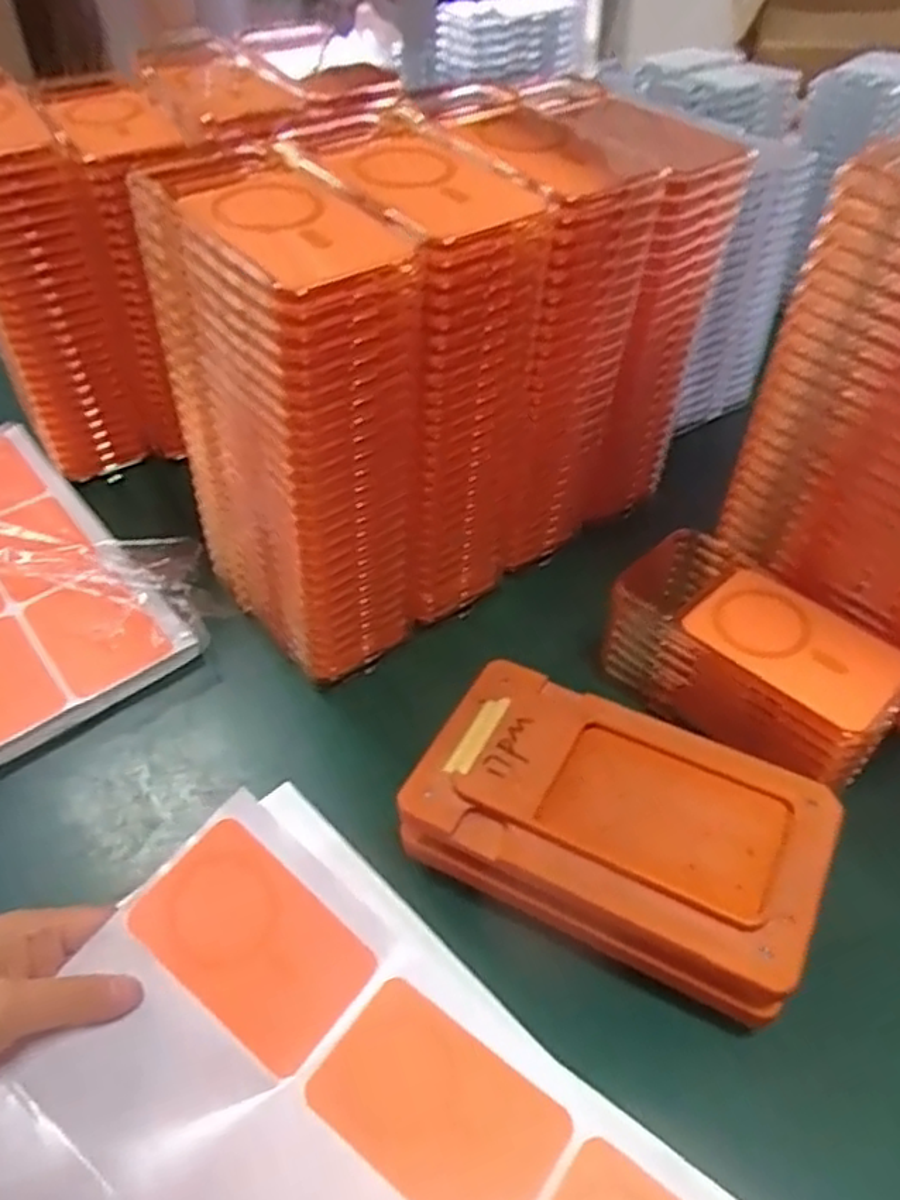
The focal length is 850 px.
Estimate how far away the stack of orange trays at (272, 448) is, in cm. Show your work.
Endpoints: (221, 155), (337, 680)
Actual size ≈ 32.5 cm
Apparent size = √((337 − 221)² + (680 − 155)²) = 538 px
Distance = focal length × actual size / apparent size = 850 × 32.5 / 538 = 51.3 cm
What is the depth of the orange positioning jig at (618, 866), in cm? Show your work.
Endpoints: (438, 732), (817, 923)
Actual size ≈ 22.0 cm
Apparent size = √((817 − 438)² + (923 − 732)²) = 424 px
Distance = focal length × actual size / apparent size = 850 × 22.0 / 424 = 44.1 cm
